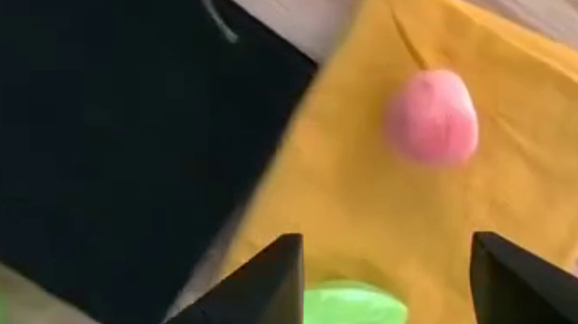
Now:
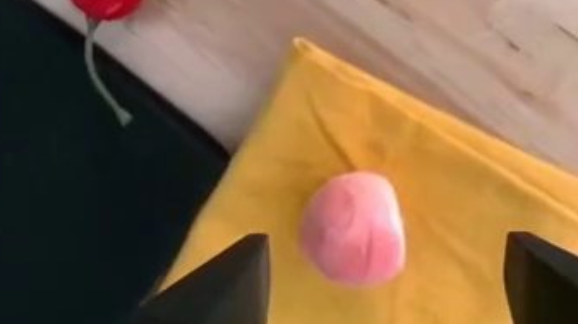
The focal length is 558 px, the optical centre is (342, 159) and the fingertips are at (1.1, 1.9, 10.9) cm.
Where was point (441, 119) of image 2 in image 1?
[505, 25]
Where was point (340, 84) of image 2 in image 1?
out of view
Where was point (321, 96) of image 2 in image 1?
[402, 7]
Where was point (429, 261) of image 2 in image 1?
[497, 153]
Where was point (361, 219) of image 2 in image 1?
[439, 104]
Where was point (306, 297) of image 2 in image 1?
[387, 189]
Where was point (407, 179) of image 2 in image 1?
[475, 78]
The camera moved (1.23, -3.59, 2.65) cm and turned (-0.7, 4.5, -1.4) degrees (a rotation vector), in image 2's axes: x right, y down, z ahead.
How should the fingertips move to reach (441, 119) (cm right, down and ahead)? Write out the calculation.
Match in image 1: (505, 25)
Lens distortion: small
Corrected for the turn = (505, 25) rotated by (0.7, -4.5, 1.4) degrees = (462, 24)
Disparity in y = 24 − 119 = -95 px
Pixels from centre = 24 − 159 = -135 px
Depth = (focal length × move down − pixels from centre × move ahead) / disparity = (558 × (-3.59) − (-135) × 2.65) / (-95) = (-2003.22 − (-357.75)) / (-95) = -1645.47 / (-95) = 17.3 cm
Right of the camera = (x − centre x) × depth / focal length = (441 − 342) × 17.3 / 558 = 3.1 cm
Down from the camera = (y − centre y) × depth / focal length = (119 − 159) × 17.3 / 558 = -1.2 cm
Offset = (right, down, depth) − fingertips = (3.1, -1.2, 17.3) − (1.1, 1.9, 10.9) = (2.0, -3.1, 6.4) cm
Would the fingertips close on that exact spot? no
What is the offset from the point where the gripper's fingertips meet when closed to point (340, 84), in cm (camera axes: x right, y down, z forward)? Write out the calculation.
Match in image 1: out of view, so can't triangulate
Depth ≈ 16.2 cm
Right of the camera = (x − centre x) × depth / focal length = (340 − 342) × 16.2 / 558 = -0.1 cm
Down from the camera = (y − centre y) × depth / focal length = (84 − 159) × 16.2 / 558 = -2.2 cm
Offset = (right, down, depth) − fingertips = (-0.1, -2.2, 16.2) − (1.1, 1.9, 10.9) = (-1.2, -4.1, 5.3) cm
Would the fingertips close on that exact spot? no
